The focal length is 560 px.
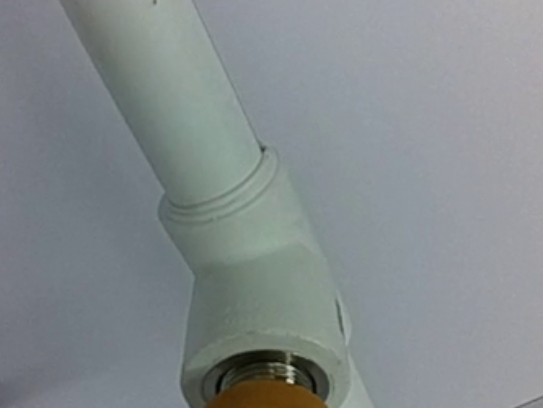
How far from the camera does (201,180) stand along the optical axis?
136mm

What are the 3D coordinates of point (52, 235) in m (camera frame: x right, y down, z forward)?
(-0.192, 0.026, 0.469)

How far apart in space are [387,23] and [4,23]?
11.97 inches

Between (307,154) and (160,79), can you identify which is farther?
(307,154)

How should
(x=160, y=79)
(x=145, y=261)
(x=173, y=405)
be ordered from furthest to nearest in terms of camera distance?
1. (x=173, y=405)
2. (x=145, y=261)
3. (x=160, y=79)

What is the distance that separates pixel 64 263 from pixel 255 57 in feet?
0.803

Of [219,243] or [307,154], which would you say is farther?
[307,154]

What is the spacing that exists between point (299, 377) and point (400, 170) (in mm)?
361

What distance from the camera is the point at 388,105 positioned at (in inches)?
17.04

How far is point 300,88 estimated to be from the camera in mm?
428

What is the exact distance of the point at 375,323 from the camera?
498mm

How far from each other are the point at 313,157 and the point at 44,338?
0.309 m

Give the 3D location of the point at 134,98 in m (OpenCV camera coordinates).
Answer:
(-0.032, -0.025, 0.127)

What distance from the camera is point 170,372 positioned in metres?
0.518

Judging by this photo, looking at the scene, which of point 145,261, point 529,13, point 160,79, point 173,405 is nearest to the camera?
point 160,79

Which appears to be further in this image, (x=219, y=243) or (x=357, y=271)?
(x=357, y=271)

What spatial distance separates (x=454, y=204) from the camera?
1.510 feet

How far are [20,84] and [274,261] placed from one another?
1.225ft

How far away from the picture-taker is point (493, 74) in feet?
1.388

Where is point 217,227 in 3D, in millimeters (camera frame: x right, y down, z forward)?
(-13, 6, 138)

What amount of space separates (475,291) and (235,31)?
0.308 metres

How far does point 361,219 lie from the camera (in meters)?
0.465

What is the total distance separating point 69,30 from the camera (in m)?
0.411
